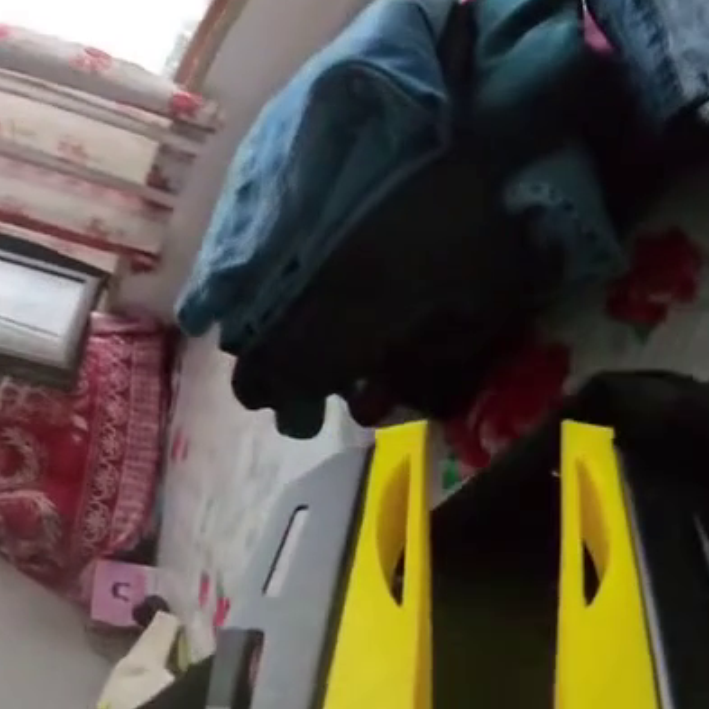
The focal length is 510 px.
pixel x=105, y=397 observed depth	168.6 centimetres
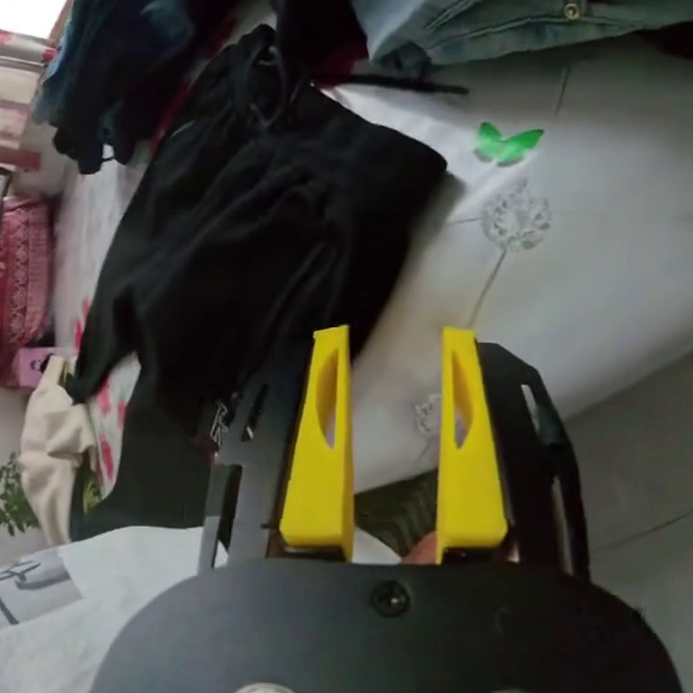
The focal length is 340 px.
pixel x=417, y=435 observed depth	18.4 centimetres
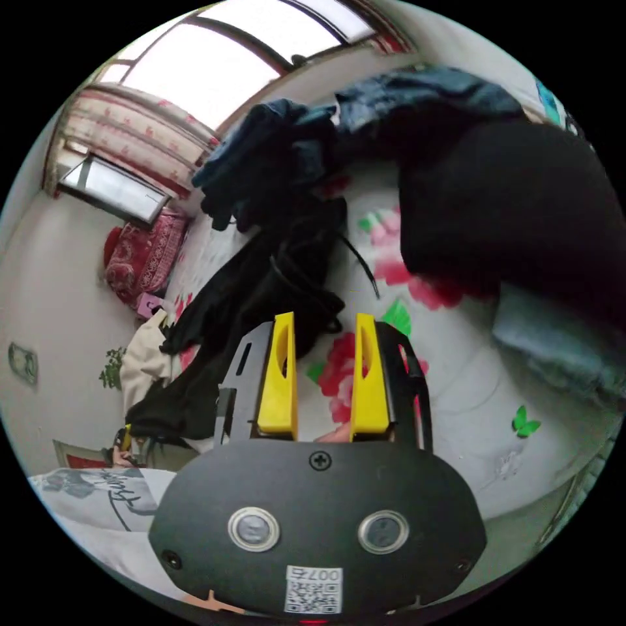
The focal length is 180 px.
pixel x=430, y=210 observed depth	14.3 centimetres
